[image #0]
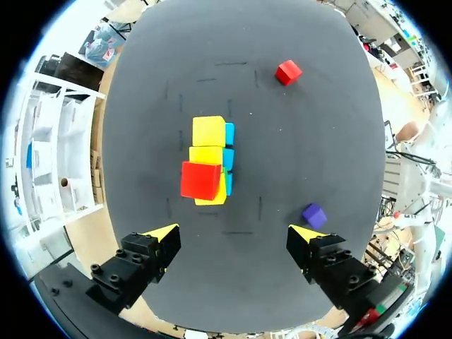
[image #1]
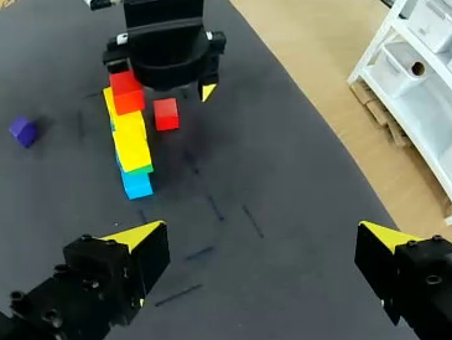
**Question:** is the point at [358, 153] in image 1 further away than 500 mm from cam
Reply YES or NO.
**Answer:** YES

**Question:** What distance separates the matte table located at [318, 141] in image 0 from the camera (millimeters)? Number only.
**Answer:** 225

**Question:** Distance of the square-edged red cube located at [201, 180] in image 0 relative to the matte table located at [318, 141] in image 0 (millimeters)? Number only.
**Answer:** 212

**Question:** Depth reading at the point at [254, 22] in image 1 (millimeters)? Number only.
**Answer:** 1610

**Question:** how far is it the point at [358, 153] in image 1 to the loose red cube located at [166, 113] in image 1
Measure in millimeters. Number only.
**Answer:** 1194

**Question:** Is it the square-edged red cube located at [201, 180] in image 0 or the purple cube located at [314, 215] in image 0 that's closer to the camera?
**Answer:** square-edged red cube

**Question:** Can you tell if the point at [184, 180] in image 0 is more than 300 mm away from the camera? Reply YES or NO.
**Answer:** NO

